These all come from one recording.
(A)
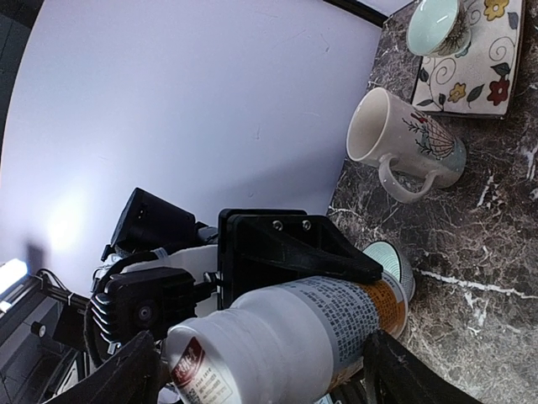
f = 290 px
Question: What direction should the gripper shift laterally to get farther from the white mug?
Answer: left

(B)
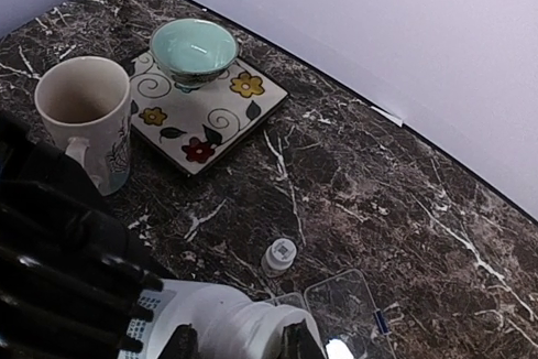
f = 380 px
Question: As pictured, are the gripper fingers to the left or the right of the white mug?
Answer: right

